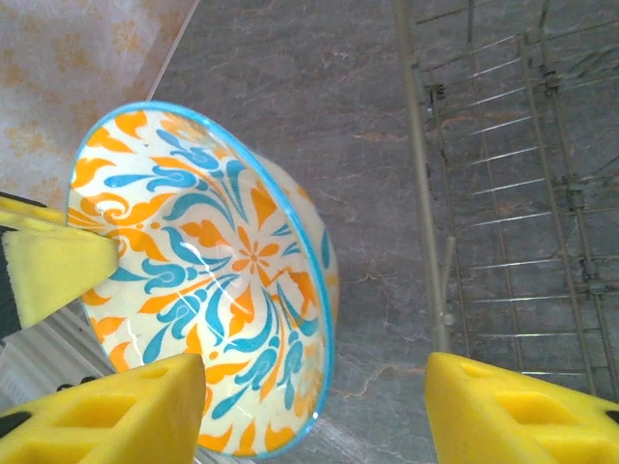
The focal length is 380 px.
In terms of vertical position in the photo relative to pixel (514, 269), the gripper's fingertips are further down.
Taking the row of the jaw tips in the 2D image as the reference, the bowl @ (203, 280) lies above it.
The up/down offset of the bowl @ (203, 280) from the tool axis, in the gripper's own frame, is 2.4 centimetres down.
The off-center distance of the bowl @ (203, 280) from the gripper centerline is 5.1 centimetres to the left.
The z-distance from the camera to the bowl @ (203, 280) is 17.3 centimetres.
